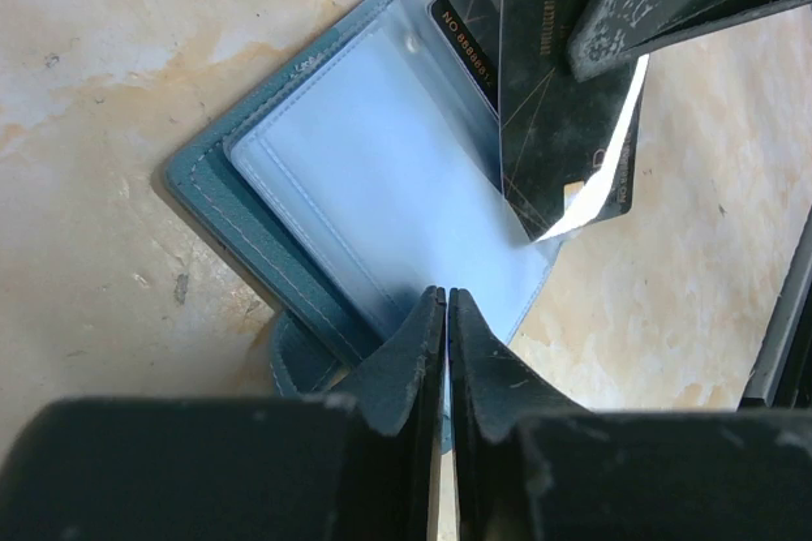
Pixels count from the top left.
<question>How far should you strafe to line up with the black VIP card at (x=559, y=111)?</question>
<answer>Probably 1.4 in right.</answer>
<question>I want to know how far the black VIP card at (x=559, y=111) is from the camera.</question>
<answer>Roughly 6.7 in from the viewpoint.</answer>
